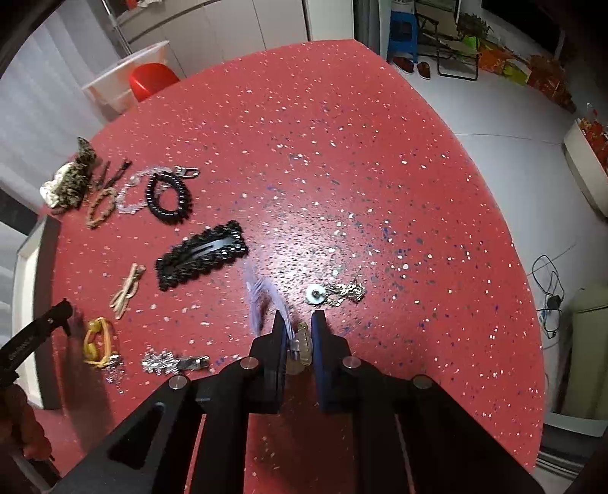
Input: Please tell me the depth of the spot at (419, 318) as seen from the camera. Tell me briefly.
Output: The camera depth at the spot at (419, 318) is 5.2 in.
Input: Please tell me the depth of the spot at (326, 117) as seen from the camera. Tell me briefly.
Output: The camera depth at the spot at (326, 117) is 7.7 in.
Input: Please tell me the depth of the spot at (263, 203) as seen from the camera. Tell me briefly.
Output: The camera depth at the spot at (263, 203) is 6.8 in.
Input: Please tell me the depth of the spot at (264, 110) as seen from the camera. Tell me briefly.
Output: The camera depth at the spot at (264, 110) is 8.3 in.
